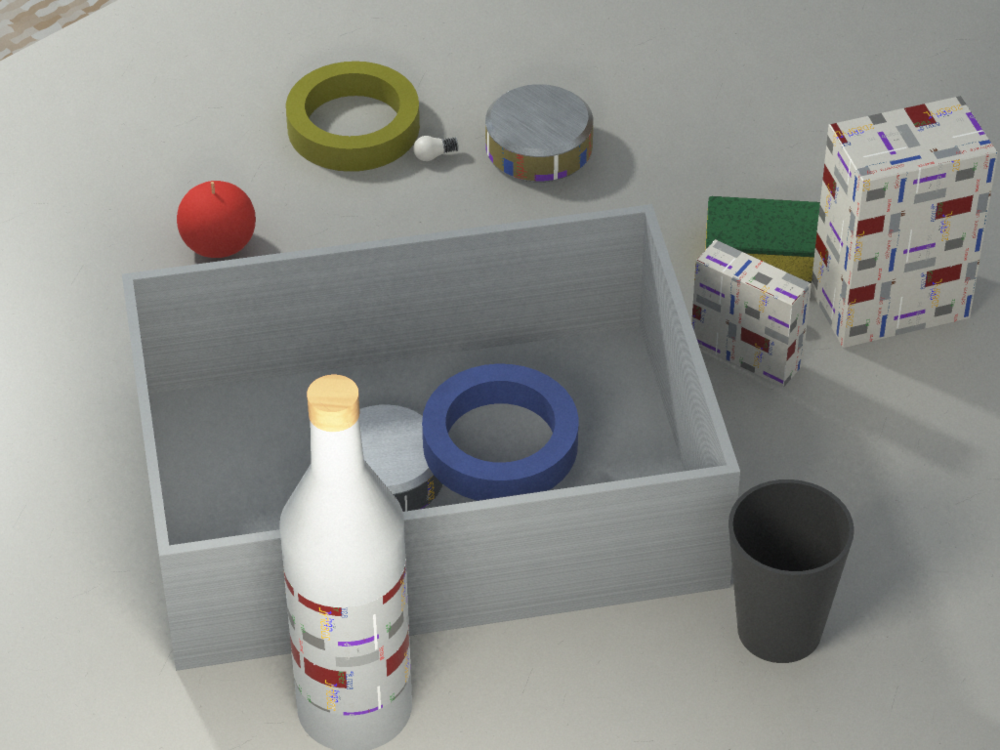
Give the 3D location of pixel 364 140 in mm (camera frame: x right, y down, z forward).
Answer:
(-106, -184, 2177)

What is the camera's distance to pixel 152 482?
1.804 meters

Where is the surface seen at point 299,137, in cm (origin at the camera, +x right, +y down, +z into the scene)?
(-15.8, -18.8, 218.7)

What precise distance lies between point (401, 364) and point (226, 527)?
19.7 cm

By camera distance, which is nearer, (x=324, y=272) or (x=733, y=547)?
(x=733, y=547)

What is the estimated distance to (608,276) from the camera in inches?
79.51

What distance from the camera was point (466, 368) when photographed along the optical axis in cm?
203.5

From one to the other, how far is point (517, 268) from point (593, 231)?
0.061 metres

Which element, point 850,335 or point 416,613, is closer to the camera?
point 416,613

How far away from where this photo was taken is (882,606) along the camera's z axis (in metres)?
1.884

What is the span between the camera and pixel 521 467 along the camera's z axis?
1.890m

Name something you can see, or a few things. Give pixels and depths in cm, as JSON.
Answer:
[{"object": "box", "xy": [750, 312], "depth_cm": 199.4}]

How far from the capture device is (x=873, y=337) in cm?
205.3

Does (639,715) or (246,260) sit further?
(246,260)

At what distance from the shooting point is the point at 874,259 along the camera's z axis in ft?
6.534

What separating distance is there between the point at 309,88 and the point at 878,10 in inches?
19.18

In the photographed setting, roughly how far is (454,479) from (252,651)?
182mm

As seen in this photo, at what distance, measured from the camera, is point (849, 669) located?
184.7cm
